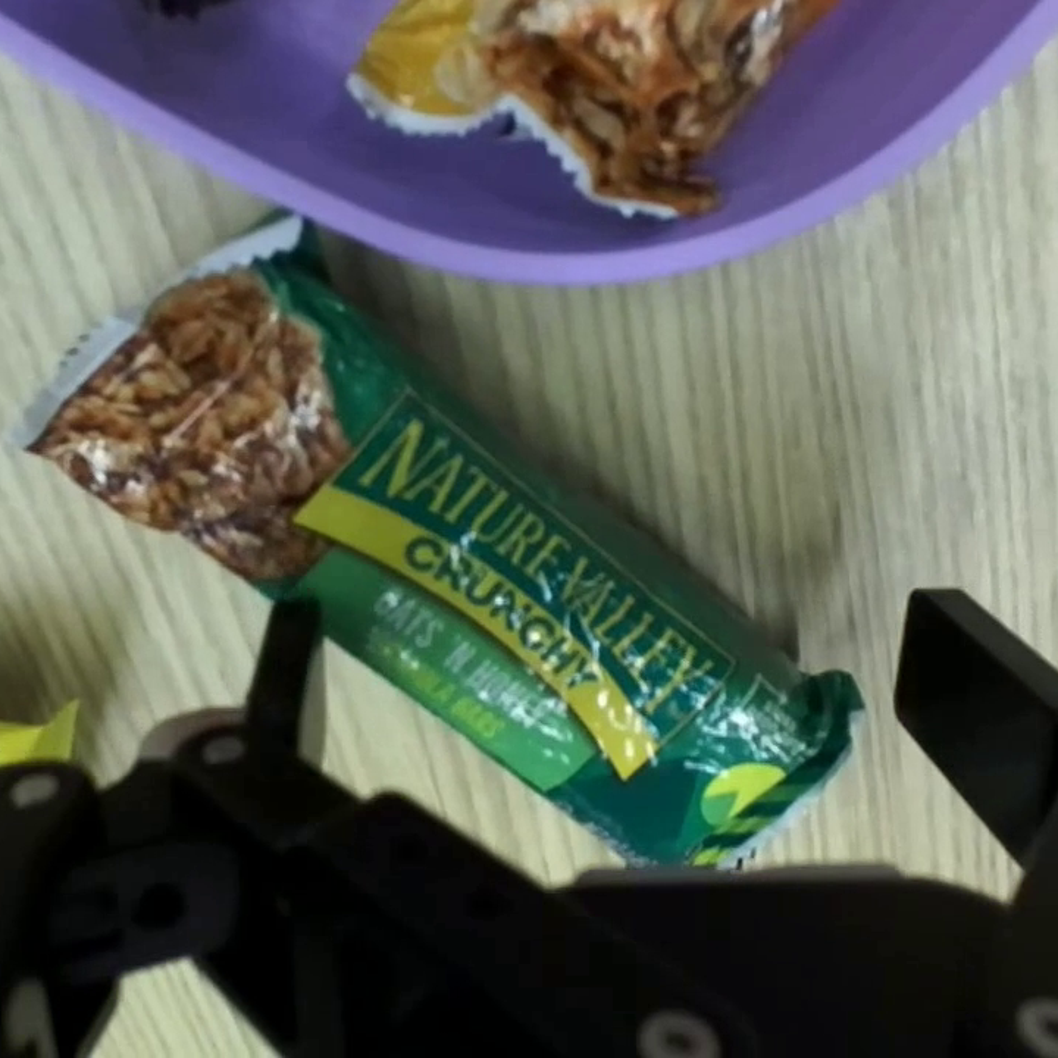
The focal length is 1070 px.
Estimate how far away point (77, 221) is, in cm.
16.0
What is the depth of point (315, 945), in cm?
9.5
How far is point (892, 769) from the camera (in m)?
0.192
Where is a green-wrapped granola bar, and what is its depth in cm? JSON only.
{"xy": [234, 413], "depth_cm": 14.9}
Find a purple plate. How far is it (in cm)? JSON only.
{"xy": [221, 83], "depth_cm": 13.3}
